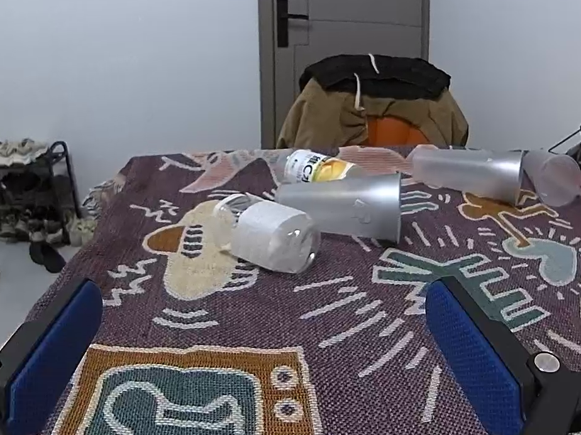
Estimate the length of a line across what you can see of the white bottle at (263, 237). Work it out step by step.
True size ≈ 6.9 cm
Opposite edges: (254, 264), (275, 202)
Size in pixels = √((275 - 254)² + (264 - 202)²) = 65 px
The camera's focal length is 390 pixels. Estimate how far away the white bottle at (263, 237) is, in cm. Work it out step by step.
Depth = focal length × true size / size in pixels = 390 × 6.9 / 65 = 41.4 cm
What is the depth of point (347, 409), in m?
0.23
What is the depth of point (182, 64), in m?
1.80
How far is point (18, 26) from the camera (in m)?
1.62
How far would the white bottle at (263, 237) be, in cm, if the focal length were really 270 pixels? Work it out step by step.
Depth = focal length × true size / size in pixels = 270 × 6.9 / 65 = 28.7 cm
